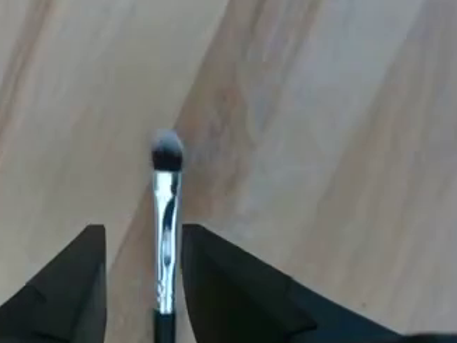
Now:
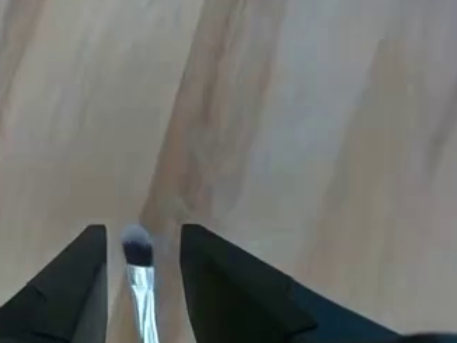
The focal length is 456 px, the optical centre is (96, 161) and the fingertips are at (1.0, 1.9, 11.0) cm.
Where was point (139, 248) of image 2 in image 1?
[170, 155]
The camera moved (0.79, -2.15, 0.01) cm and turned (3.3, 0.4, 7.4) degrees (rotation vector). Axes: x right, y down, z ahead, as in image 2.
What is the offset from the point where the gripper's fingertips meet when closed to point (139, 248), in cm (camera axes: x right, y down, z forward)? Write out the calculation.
In image 1: (170, 155)
Lens distortion: small
Without the rotation = (170, 155) rotated by (-3.3, -0.4, -7.4) degrees = (167, 172)
Shift in y = 172 - 248 = -76 px
Pixels from centre = 172 - 161 = 11 px
Depth = (focal length * move down - pixels from centre * move ahead) / shift = (456 * (-2.15) - 11 * 0.01) / (-76) = (-980.4 - 0.11) / (-76) = -980.51 / (-76) = 12.9 cm
Right of the camera = (x - centre x) * depth / focal length = (139 - 96) * 12.9 / 456 = 1.2 cm
Down from the camera = (y - centre y) * depth / focal length = (248 - 161) * 12.9 / 456 = 2.5 cm
Offset = (right, down, depth) - fingertips = (1.2, 2.5, 12.9) - (1.0, 1.9, 11.0) = (0.2, 0.6, 1.9) cm
Between the fingers? no
